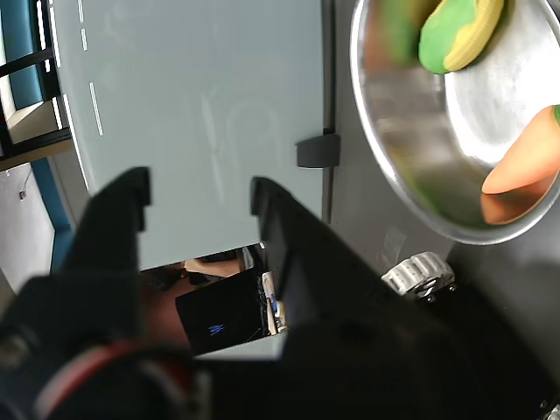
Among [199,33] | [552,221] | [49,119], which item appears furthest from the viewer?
[49,119]

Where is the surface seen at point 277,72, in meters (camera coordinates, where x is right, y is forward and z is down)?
(0.009, 0.476, -0.187)

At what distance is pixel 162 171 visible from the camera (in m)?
0.511

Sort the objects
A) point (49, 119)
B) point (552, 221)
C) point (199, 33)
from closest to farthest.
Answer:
point (552, 221)
point (199, 33)
point (49, 119)

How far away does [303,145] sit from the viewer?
539mm

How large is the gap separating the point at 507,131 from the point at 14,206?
14.264 ft

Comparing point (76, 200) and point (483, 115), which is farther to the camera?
point (76, 200)

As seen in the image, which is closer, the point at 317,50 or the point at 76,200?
the point at 317,50

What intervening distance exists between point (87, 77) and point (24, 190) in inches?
163.47

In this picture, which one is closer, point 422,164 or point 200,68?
point 422,164

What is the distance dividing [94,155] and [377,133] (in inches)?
14.48

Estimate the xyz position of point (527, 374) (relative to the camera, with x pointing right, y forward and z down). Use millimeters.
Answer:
(254, 266, 160)

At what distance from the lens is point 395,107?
12.14 inches

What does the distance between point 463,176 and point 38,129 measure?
3868 mm

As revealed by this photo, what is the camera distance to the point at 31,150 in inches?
113.49

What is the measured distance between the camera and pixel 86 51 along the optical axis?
15.02 inches

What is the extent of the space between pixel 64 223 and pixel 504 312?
504.9 cm

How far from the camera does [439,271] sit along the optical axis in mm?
344

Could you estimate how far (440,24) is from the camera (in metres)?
0.245

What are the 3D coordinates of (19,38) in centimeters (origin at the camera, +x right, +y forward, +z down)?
(-246.0, 260.0, -171.0)

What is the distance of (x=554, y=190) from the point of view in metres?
0.149

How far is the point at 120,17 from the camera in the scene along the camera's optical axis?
374 millimetres

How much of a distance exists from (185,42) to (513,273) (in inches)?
17.68
